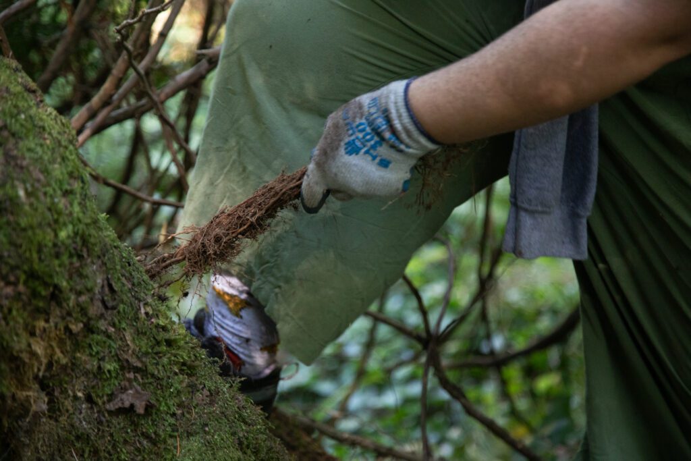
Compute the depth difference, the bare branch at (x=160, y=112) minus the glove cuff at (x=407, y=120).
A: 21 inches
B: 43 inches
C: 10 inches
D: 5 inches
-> A
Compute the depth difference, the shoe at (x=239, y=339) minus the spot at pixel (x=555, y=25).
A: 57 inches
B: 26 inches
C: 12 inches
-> C
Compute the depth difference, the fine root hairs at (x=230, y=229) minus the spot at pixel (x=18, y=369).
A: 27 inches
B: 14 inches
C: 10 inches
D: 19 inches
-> C
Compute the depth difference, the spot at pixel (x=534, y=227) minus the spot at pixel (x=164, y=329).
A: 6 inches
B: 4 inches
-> A
